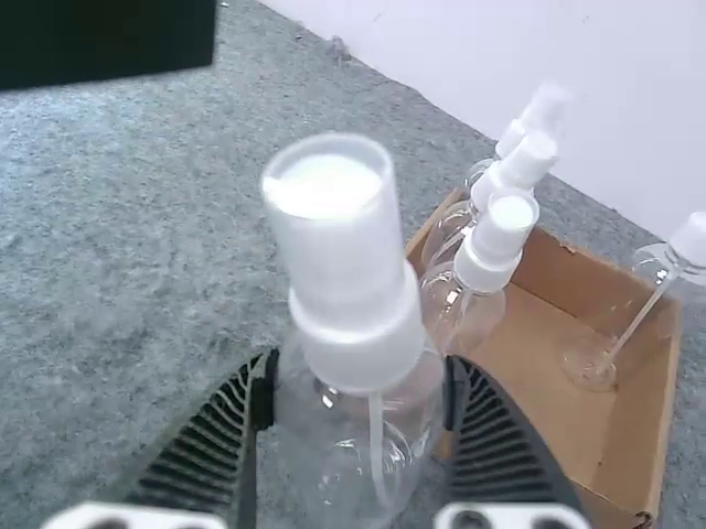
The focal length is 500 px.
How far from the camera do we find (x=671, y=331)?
0.914 ft

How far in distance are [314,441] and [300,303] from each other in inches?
1.76

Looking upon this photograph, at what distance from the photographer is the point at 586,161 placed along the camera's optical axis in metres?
0.50

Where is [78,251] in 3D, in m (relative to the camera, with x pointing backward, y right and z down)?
(-0.294, -0.167, -0.008)

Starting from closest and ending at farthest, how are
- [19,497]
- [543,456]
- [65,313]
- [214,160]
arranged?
[543,456] → [19,497] → [65,313] → [214,160]

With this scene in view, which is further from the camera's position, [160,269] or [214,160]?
[214,160]

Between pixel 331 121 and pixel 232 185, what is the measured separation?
0.447 ft

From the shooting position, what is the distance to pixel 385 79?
0.55m

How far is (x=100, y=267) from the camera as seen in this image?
0.945 ft

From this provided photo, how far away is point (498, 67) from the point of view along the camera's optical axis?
50.2cm

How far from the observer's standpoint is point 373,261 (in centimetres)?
8.1

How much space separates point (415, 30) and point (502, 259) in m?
0.43

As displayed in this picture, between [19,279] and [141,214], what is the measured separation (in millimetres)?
80

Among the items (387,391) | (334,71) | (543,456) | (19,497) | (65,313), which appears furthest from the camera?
(334,71)

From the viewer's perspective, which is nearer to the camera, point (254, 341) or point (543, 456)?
point (543, 456)

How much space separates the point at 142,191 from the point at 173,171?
0.098 feet

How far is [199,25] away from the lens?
102 millimetres

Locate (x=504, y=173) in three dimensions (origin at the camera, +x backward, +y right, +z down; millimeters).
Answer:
(-212, 60, -39)

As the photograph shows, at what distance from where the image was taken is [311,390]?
114mm

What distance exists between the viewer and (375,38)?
22.18 inches

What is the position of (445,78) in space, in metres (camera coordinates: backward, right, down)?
(-0.542, 0.089, -0.203)

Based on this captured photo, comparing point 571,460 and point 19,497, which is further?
point 571,460

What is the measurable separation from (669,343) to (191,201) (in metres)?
0.31
